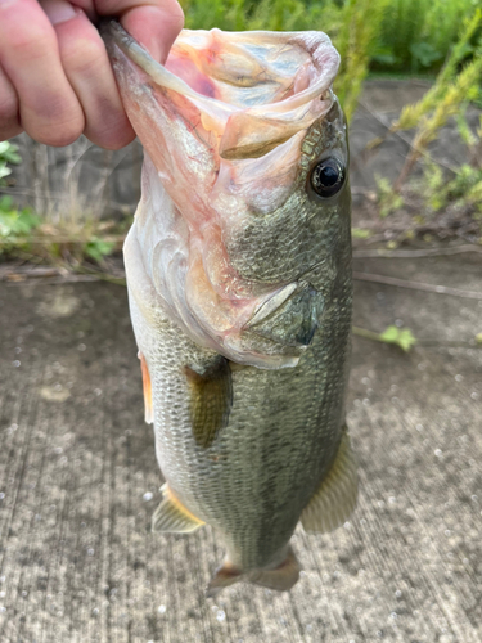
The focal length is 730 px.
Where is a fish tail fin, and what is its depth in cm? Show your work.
Position in the image: (257, 576)
Endpoints: (208, 584), (300, 570)
Span in the image = √((300 - 208)² + (584 - 570)²) = 93 px
Actual span ≈ 5.5 cm
Depth = focal length · actual span / span in the image = 730 · 5.5 / 93 = 43.2 cm
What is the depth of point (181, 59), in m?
0.292
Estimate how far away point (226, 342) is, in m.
0.308
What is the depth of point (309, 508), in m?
0.404
